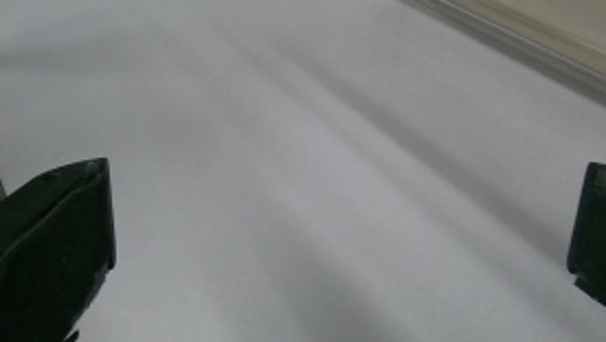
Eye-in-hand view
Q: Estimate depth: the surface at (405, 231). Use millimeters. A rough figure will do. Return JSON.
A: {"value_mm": 180}
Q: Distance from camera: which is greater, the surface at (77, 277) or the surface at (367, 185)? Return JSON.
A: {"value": "surface at (367, 185)"}
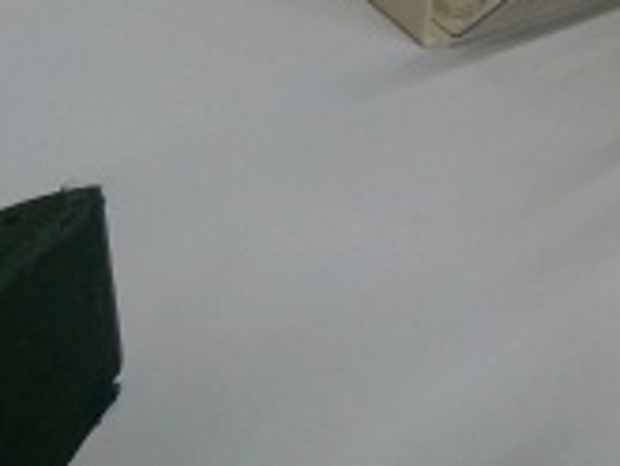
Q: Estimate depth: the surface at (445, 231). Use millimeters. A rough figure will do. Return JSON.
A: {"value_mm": 238}
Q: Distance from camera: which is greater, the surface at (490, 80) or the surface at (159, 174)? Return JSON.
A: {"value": "surface at (490, 80)"}
